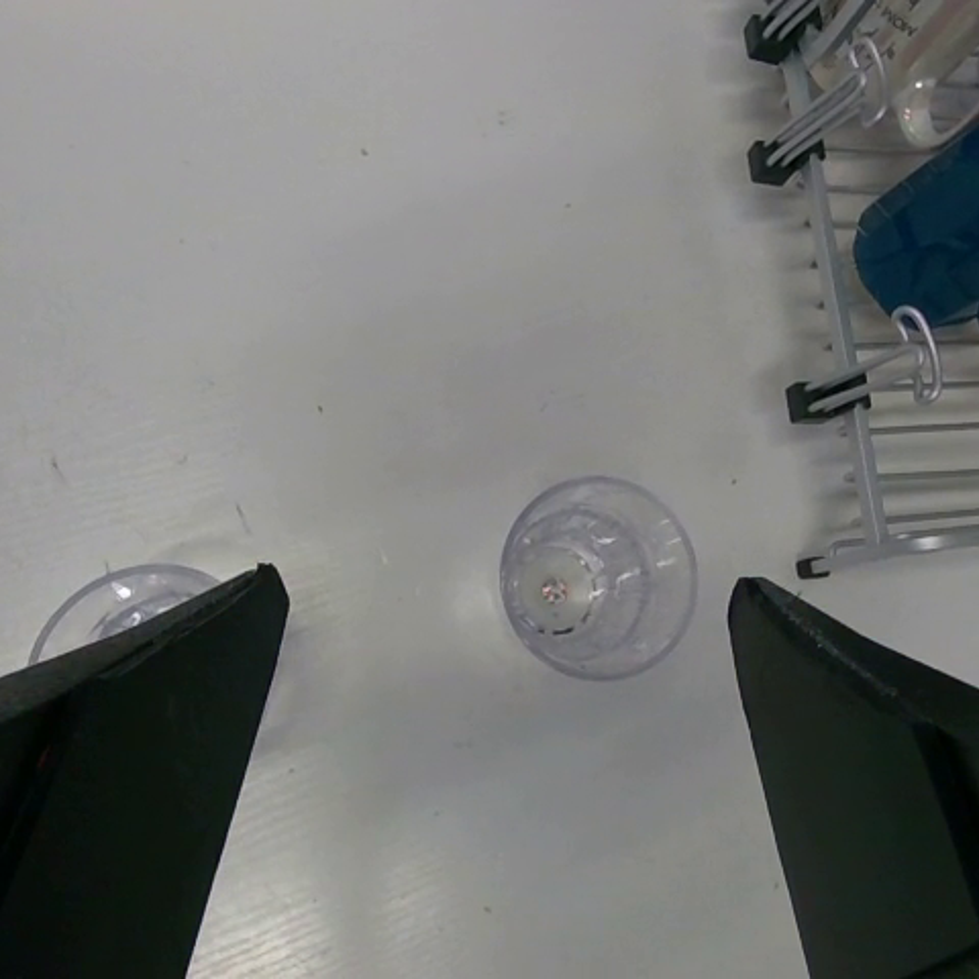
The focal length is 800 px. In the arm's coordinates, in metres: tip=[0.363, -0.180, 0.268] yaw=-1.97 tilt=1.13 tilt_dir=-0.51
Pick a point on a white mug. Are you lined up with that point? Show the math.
White mug: pixel (937, 58)
Where the gripper would land if it went straight down: (411, 647)
Offset right in the picture ≈ 0.247 m
Offset up in the picture ≈ 0.297 m
Picture right, in the arm's axes = (cos(yaw), sin(yaw)) = (cos(-1.97), sin(-1.97)) = (-0.389, -0.921)
Picture up, in the arm's axes = (-sin(yaw), cos(yaw)) = (0.921, -0.389)
Move = offset right · picture right + offset up · picture up = 0.247 · (-0.389, -0.921) + 0.297 · (0.921, -0.389) = (0.177, -0.343) m
Goal = tip + move = (0.363, -0.180) + (0.177, -0.343) = (0.540, -0.523) m
Length of the move = √(0.177² + (-0.343)²) = 0.386 m
Lined up (within 0.02 m)? 0.386 ≥ 0.02, so no
